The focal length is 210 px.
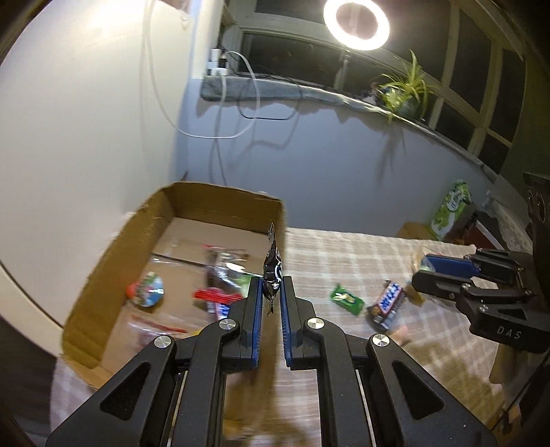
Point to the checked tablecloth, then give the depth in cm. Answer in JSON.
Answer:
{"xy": [344, 254], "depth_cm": 30.4}

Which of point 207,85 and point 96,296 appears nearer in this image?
point 96,296

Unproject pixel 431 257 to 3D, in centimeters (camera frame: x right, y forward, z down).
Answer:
(14.6, 15.1, 2.7)

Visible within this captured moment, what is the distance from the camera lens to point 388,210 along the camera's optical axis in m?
0.826

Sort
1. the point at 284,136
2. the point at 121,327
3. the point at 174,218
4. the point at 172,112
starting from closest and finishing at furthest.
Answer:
the point at 121,327 < the point at 174,218 < the point at 172,112 < the point at 284,136

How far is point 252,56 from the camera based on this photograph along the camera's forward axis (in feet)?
3.226

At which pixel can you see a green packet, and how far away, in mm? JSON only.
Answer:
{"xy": [346, 299], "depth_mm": 237}

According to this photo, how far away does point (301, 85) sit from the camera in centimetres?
51.7

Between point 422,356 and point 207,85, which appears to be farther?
point 207,85

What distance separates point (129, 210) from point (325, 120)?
0.593 m

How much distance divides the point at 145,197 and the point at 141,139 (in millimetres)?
127

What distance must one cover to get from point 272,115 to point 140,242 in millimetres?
534

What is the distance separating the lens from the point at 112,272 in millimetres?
169

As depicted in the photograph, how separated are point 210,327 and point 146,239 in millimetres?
203

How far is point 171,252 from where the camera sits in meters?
0.246

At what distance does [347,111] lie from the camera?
0.567 metres

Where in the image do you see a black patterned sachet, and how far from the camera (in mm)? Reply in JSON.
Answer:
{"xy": [272, 272], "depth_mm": 110}

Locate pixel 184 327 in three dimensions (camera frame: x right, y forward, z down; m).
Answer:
(-0.088, 0.183, 0.100)

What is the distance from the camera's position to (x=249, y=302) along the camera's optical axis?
95 mm

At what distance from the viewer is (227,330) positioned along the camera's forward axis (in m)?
0.075

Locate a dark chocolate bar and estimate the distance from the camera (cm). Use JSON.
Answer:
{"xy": [387, 304], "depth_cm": 22.1}

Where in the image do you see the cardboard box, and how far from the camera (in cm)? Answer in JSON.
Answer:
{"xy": [113, 261], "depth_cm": 17.1}
